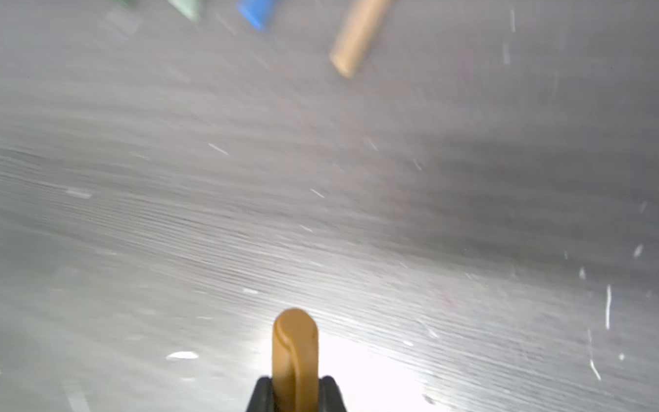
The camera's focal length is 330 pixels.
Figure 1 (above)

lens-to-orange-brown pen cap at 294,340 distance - 8 centimeters
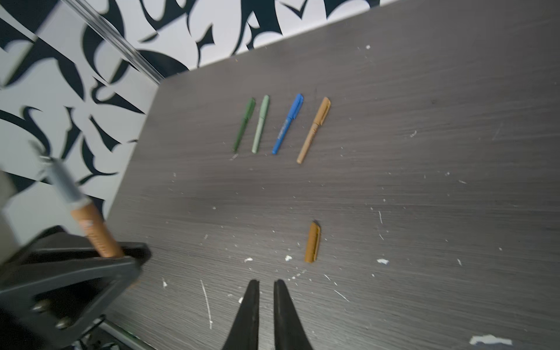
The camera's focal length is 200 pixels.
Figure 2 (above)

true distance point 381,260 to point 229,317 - 26 centimeters
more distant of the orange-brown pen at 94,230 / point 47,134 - point 47,134
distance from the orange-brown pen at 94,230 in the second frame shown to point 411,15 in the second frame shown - 59 centimeters
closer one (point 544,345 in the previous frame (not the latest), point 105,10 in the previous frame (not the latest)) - point 544,345 in the previous frame (not the latest)
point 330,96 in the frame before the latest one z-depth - 19 centimeters
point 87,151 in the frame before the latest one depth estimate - 23 centimeters
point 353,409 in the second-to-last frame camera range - 18 centimeters
